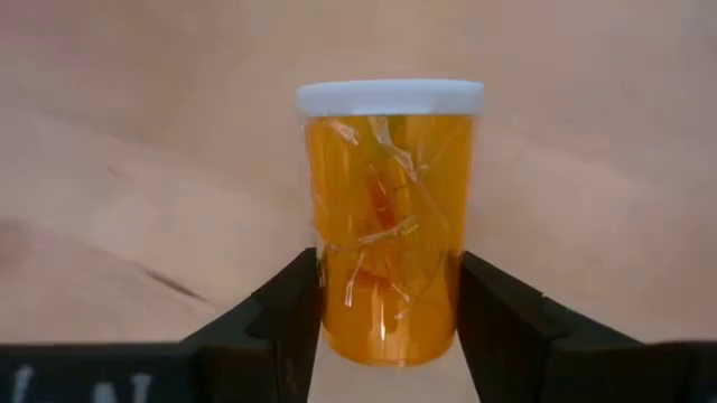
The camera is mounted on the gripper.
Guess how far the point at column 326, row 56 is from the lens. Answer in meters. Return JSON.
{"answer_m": 0.14}
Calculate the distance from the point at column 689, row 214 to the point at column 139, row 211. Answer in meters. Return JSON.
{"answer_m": 0.21}
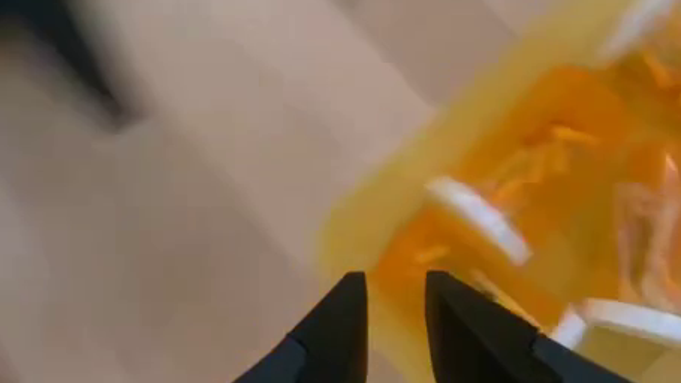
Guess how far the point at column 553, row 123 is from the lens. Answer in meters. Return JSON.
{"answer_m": 0.17}
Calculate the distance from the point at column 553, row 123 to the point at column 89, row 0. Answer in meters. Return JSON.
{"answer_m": 0.26}
